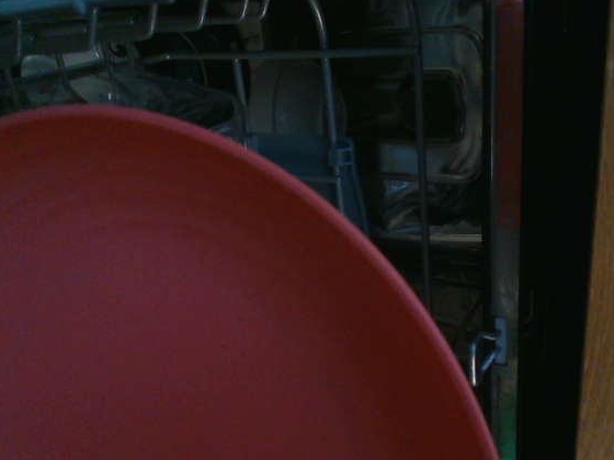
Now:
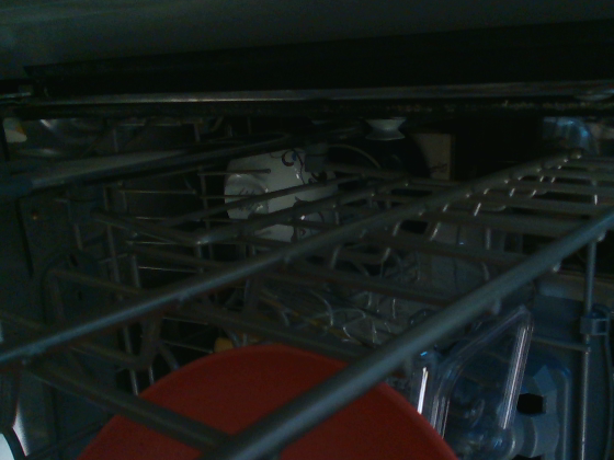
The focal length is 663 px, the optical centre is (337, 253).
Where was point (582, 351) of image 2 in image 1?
[334, 182]
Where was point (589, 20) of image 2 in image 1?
out of view
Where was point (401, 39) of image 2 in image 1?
out of view
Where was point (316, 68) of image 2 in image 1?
out of view
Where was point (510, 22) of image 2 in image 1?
out of view
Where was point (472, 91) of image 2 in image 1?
out of view
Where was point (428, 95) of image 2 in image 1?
out of view
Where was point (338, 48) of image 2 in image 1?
out of view
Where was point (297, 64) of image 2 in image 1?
out of view
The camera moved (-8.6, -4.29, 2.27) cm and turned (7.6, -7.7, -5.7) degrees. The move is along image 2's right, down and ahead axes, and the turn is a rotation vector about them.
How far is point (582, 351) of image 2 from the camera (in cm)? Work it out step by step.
In image 1: (334, 182)
Lens distortion: small
Without the rotation = (334, 182) rotated by (-7.6, 7.7, 5.7) degrees = (426, 274)
Disparity in x = 426 − 582 = -156 px
Pixels from centre = 426 − 337 = 89 px
Depth = (focal length × move right − pixels from centre × move ahead) ÷ disparity = (663 × (-8.6) − 89 × 2.27) ÷ (-156) = (-5701.8 − 202.03) ÷ (-156) = -5903.83 ÷ (-156) = 37.8 cm
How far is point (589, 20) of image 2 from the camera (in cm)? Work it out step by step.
In image 1: out of view, so can't triangulate
Depth by eye ≈ 29.7 cm
